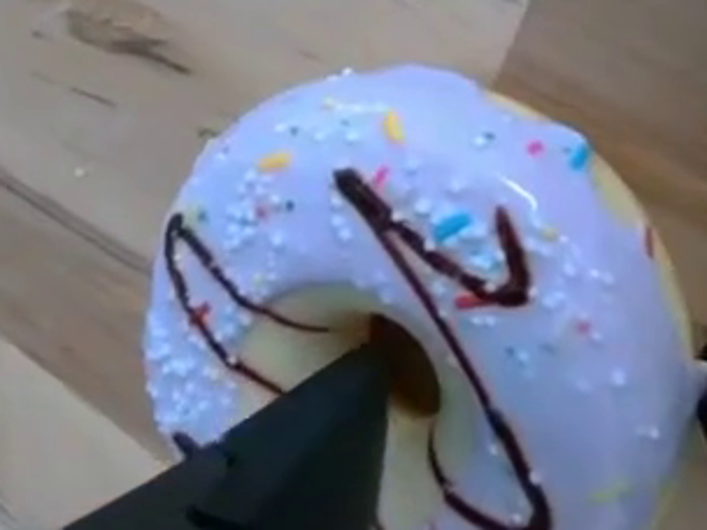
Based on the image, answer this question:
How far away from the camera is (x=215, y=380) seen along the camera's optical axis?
10.3 centimetres

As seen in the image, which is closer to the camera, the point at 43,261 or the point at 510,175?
the point at 510,175

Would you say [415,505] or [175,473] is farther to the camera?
[415,505]

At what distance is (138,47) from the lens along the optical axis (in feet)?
0.455

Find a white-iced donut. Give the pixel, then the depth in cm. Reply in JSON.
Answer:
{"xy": [429, 347], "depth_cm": 8.8}

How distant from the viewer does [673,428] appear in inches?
3.28

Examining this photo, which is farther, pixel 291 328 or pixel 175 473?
pixel 291 328

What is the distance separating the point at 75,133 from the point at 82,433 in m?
0.063

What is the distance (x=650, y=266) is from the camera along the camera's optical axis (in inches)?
3.26

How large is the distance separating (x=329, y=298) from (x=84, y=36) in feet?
0.272

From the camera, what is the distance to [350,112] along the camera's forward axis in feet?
0.283

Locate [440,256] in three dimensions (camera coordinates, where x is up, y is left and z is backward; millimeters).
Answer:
(1, -10, -81)

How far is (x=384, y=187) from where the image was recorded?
8.3 cm

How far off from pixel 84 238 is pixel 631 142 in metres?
0.107

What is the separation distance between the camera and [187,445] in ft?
0.358

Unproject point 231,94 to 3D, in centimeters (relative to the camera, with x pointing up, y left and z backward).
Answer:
(2.9, 2.0, -13.1)

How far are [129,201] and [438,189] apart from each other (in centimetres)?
8.5

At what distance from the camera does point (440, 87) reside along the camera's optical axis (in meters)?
0.087
